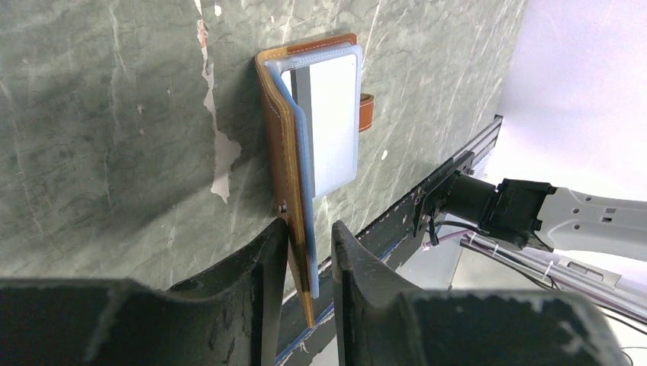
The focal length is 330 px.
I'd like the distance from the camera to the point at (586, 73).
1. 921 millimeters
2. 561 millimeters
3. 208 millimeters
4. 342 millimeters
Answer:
2
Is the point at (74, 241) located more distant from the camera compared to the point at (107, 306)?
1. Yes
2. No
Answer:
1
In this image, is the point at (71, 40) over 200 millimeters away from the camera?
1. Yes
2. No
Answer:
2
